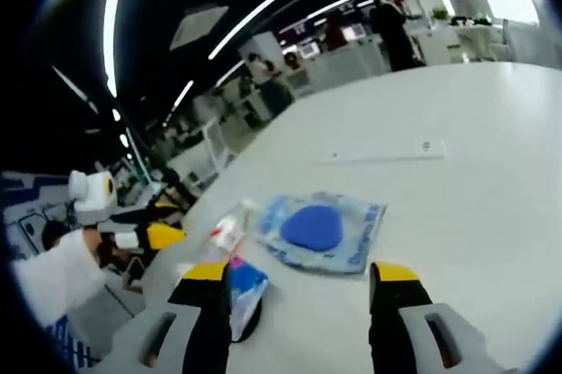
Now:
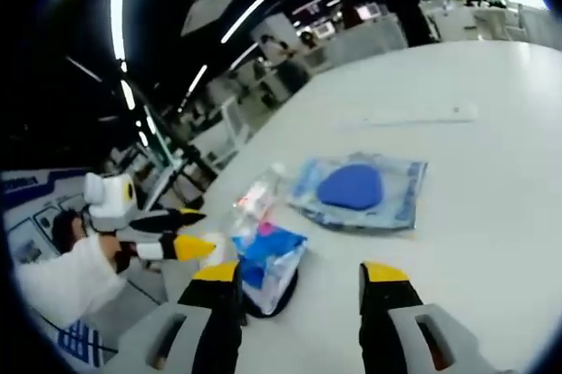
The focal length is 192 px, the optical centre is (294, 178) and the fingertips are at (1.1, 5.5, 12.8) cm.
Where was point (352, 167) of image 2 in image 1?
[313, 208]
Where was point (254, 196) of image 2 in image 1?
[225, 229]
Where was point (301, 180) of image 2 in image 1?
[268, 217]
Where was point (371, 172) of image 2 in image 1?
[331, 214]
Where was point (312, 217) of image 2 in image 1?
[275, 255]
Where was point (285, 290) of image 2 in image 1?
[249, 321]
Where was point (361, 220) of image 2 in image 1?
[318, 262]
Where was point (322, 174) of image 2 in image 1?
[287, 212]
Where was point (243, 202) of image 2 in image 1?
[215, 234]
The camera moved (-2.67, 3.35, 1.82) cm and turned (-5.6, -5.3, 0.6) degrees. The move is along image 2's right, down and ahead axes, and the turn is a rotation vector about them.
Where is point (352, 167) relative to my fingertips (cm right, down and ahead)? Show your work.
Same point in image 1: (313, 208)
Lens distortion: small
With the camera's turn undone = (313, 208) rotated by (5.6, 5.3, -0.6) degrees = (331, 189)
Parallax in y = 189 - 167 = 22 px
Pixels from centre = 189 - 178 = 11 px
Depth = (focal length · move down - pixels from centre · move ahead) / parallax = (192 · 3.35 - 11 · 1.82) / 22 = (643.2 - 20.02) / 22 = 623.18 / 22 = 28.3 cm
Right of the camera ≈ 8.7 cm
Down from the camera ≈ -1.6 cm
Offset = (right, down, depth) - fingertips = (8.7, -1.6, 28.3) - (1.1, 5.5, 12.8) = (7.6, -7.1, 15.5) cm
Between the fingers? no
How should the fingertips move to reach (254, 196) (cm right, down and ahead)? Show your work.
Same point in image 1: (225, 229)
Lens distortion: too large to triangulate
Depth by eye ≈ 32.2 cm
Right of the camera ≈ -6.9 cm
Down from the camera ≈ 3.0 cm
Offset = (right, down, depth) - fingertips = (-6.9, 3.0, 32.2) - (1.1, 5.5, 12.8) = (-8.0, -2.5, 19.4) cm
Between the fingers? no
